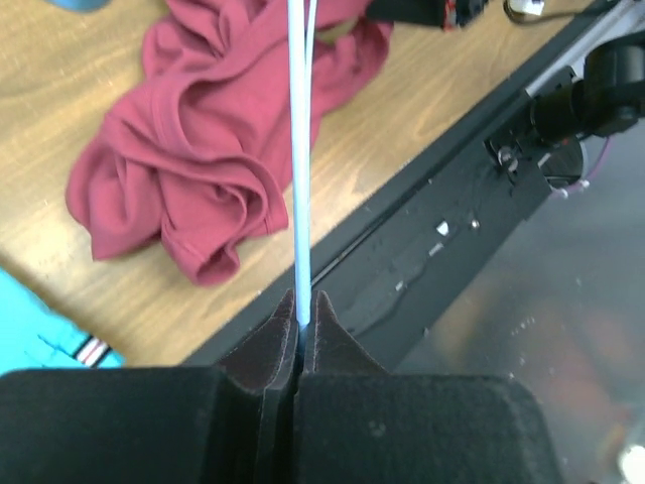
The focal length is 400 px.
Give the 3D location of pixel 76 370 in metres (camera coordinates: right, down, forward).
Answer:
(-0.021, 0.011, 0.033)

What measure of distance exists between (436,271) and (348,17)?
0.269 metres

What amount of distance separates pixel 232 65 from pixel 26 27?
16.0 cm

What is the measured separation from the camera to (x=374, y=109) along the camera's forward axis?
1.381 ft

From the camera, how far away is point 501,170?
487mm

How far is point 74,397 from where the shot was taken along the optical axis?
0.104 feet

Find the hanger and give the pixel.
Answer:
(298,151)

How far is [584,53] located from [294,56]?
647mm

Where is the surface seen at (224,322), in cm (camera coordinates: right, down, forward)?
(-8.9, 6.7, 34.9)

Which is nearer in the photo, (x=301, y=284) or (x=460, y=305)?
(x=301, y=284)

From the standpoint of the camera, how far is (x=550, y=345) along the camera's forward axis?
50.4 centimetres

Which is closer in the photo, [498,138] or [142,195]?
[142,195]

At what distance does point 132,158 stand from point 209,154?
51 mm

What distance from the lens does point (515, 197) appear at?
1.615 ft

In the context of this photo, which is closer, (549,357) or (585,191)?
(549,357)

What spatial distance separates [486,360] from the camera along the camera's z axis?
46.1 centimetres

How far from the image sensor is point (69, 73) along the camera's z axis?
12.27 inches

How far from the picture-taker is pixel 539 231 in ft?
1.664
